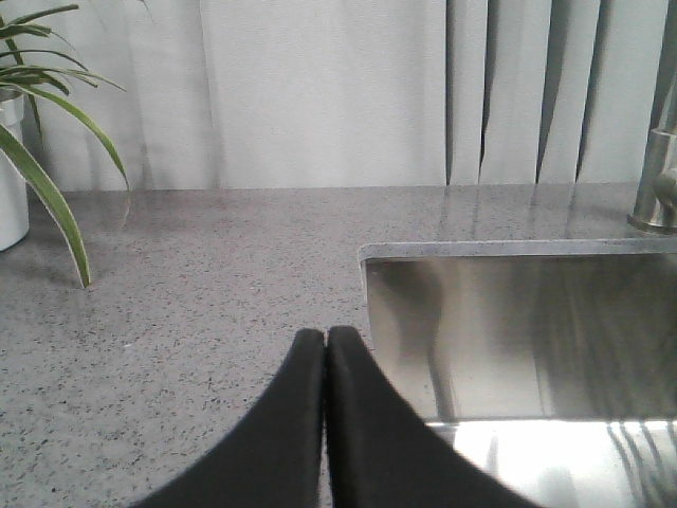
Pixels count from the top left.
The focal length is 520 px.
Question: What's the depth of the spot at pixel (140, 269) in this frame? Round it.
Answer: Approximately 0.45 m

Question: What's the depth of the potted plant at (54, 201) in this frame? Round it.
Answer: Approximately 0.40 m

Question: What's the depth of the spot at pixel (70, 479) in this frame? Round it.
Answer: Approximately 0.25 m

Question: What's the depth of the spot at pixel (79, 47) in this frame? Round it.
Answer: Approximately 0.60 m

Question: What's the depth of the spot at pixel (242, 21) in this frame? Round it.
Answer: Approximately 0.58 m

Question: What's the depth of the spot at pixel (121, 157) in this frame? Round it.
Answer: Approximately 0.65 m

